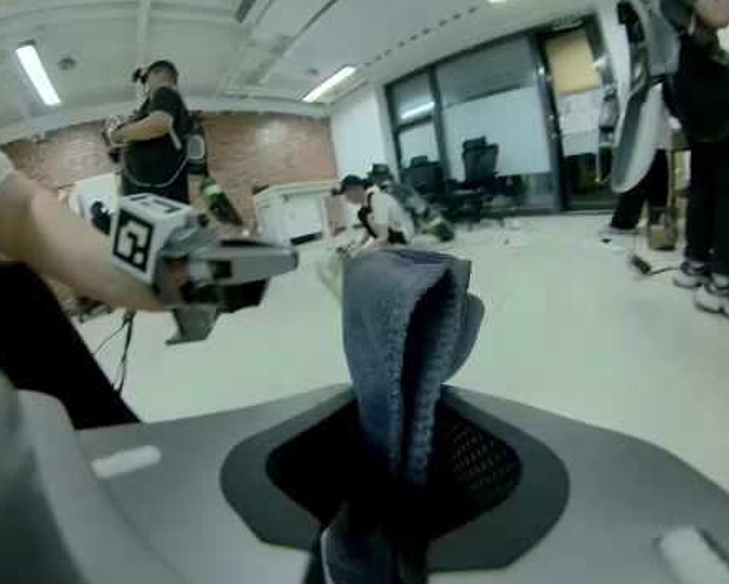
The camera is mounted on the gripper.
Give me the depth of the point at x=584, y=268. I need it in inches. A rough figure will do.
Around 38 inches.
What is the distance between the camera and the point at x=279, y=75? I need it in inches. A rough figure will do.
Around 120 inches.
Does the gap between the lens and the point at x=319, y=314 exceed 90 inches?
No.
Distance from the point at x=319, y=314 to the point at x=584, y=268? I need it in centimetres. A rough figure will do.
Around 134 centimetres.
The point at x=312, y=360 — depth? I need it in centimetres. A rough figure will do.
Around 81 centimetres.
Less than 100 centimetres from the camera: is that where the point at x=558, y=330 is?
Yes.
